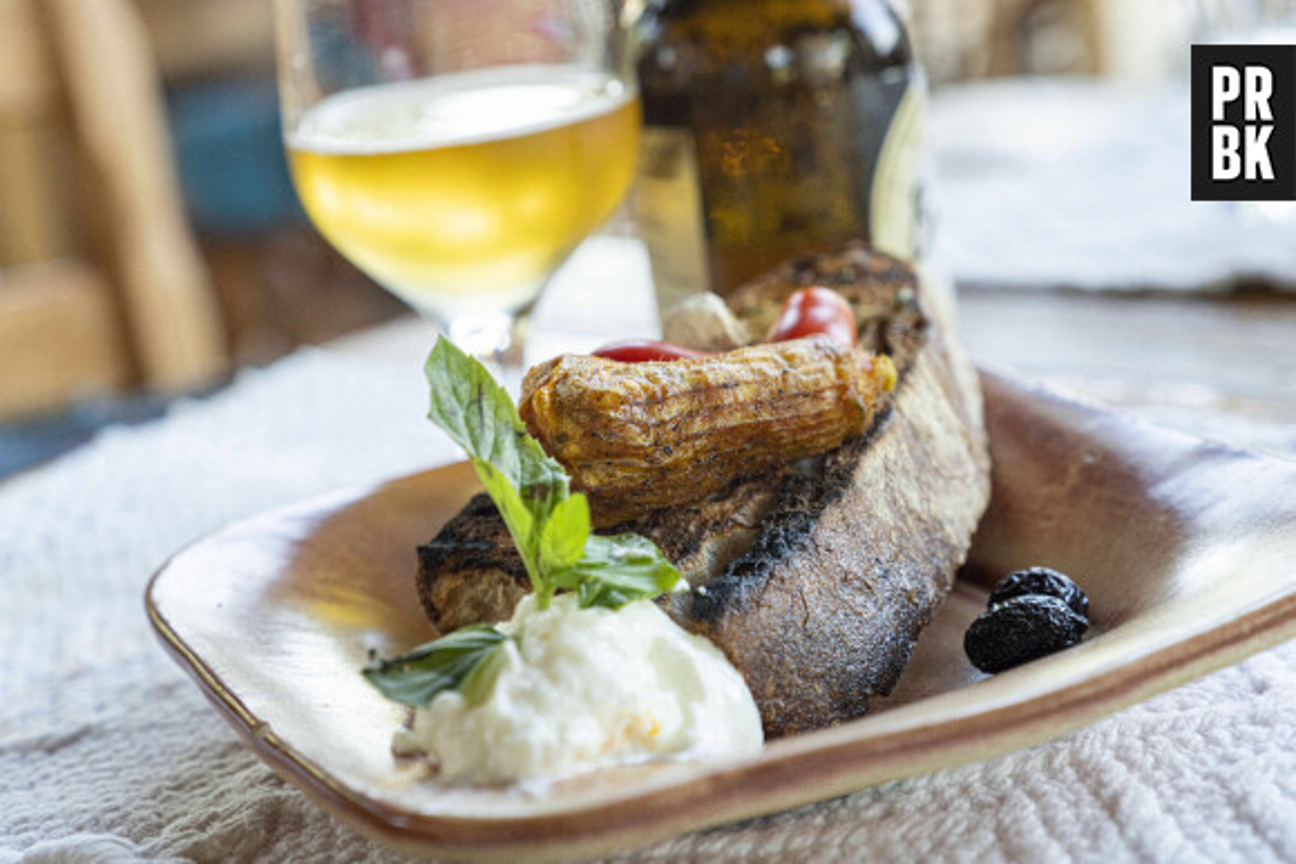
The grilled bread slice width (cm)? Roughly is fine. Number only. 8
What does the green basil sprig measure across (cm)? Roughly is fine. Number only. 6
Estimate the distance from the camera to the white tzatziki sauce. Report lengths in cm. Roughly is fine. Number only. 38
What is the Euclidean distance between the white tzatziki sauce at (588, 697) and the grilled bread slice at (798, 523) (cm)? Roughly is fine. Number only. 8
What would the white tzatziki sauce measure tip to tip (cm)? Roughly is fine. Number only. 6
